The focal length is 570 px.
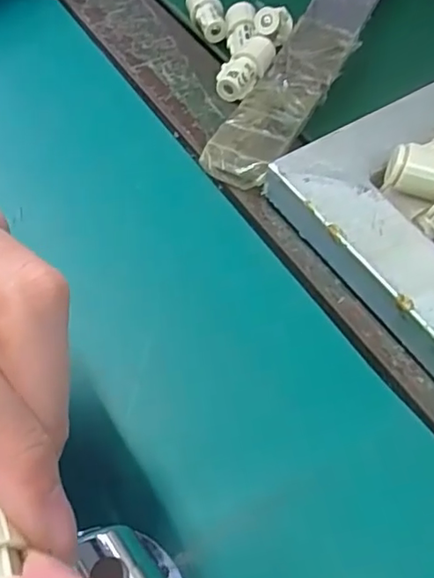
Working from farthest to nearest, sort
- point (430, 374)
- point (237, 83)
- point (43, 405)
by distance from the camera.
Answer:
point (237, 83) → point (430, 374) → point (43, 405)

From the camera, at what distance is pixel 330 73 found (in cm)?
30.9

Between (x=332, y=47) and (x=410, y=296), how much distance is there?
0.540 ft

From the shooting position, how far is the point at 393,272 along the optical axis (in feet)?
0.75

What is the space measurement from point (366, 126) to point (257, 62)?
0.257 feet

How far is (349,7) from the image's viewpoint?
340mm

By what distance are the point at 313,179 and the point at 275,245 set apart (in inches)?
1.34

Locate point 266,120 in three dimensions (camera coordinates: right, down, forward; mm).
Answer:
(24, -85, 291)

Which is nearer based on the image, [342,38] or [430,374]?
[430,374]

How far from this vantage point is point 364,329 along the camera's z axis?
243 millimetres

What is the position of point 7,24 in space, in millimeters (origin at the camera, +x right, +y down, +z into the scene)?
(-136, -173, 358)

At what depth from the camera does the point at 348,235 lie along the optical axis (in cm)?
23.8

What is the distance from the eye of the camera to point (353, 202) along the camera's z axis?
0.25m

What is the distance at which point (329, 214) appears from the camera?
24.4 cm

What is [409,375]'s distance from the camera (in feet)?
0.77

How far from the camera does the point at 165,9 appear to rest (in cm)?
35.2

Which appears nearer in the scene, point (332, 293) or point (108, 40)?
point (332, 293)

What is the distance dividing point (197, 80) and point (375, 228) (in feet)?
0.46

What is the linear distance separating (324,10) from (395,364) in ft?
0.72

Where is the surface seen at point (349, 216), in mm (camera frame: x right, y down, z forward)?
(53, -30, 244)

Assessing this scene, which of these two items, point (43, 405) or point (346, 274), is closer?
point (43, 405)

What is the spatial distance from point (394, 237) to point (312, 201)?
3.6 centimetres

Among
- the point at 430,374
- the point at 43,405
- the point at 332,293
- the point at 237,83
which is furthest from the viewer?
the point at 237,83
